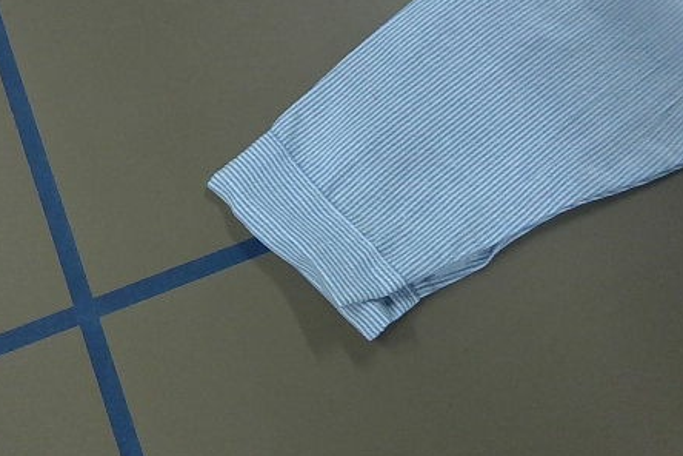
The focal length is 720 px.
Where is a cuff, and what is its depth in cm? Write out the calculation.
Location: (268, 191)
Edges: (237, 156), (388, 324)
Size in pixels = √((388 − 237)² + (324 − 156)²) = 226 px
Actual size ≈ 11.2 cm
Distance from the camera = focal length × actual size / size in pixels = 720 × 11.2 / 226 = 35.7 cm
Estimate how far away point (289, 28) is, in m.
0.391
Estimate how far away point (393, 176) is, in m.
0.364
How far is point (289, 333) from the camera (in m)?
0.349
